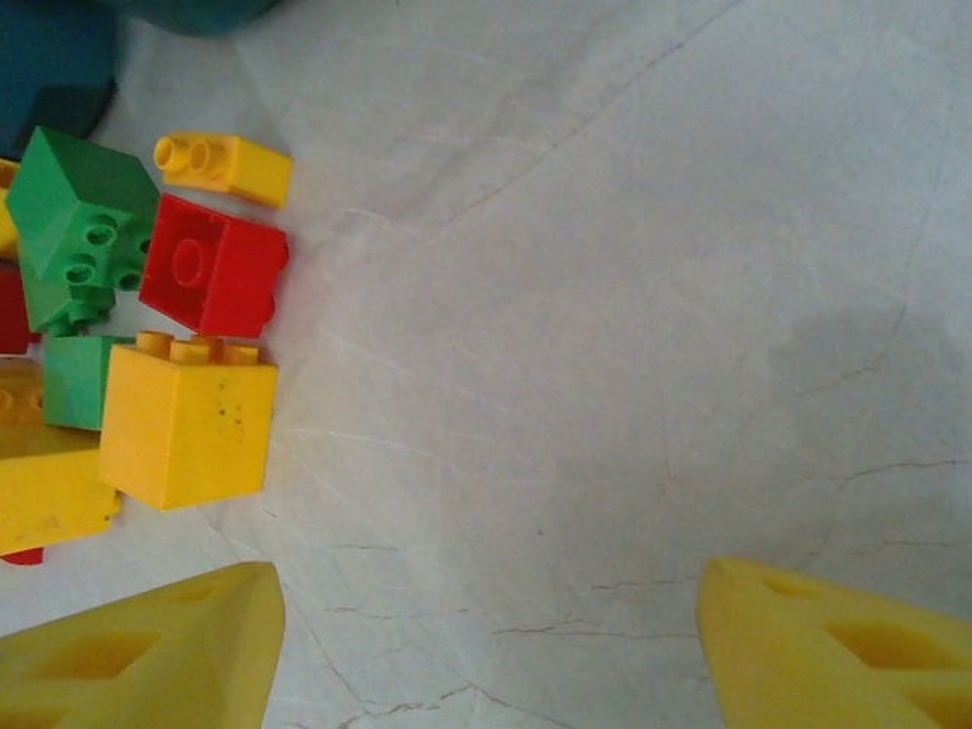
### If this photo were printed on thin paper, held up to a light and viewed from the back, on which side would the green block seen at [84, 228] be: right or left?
Right.

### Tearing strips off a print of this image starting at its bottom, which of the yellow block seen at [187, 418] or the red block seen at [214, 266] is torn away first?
The yellow block.

